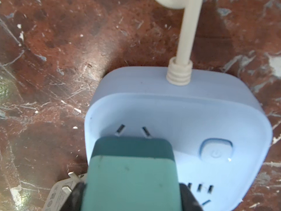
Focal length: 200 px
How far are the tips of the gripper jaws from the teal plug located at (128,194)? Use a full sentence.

The gap between the jaw tips and the teal plug located at (128,194) is about 19 mm.

